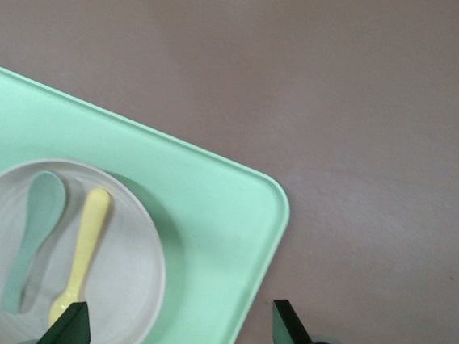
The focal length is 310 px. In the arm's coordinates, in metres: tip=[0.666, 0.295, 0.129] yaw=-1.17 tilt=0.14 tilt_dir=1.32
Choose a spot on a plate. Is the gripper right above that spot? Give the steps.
Plate: at (120, 274)
Where the gripper would land: (204, 254)
Error right in the picture ~ -0.080 m
Error up in the picture ~ -0.019 m
Picture right, in the arm's axes = (cos(yaw), sin(yaw)) = (cos(-1.17), sin(-1.17)) = (0.390, -0.921)
Picture up, in the arm's axes = (-sin(yaw), cos(yaw)) = (0.921, 0.390)
Move = error right * picture right + error up * picture up = -0.080 * (0.390, -0.921) + (-0.019) * (0.921, 0.390) = (-0.049, 0.066) m
New position = tip + move = (0.666, 0.295) + (-0.049, 0.066) = (0.617, 0.361) m
Distance to move = sqrt((-0.049)**2 + 0.066**2) = 0.082 m
Lined up (within 0.02 m)? 0.082 >= 0.02, so no
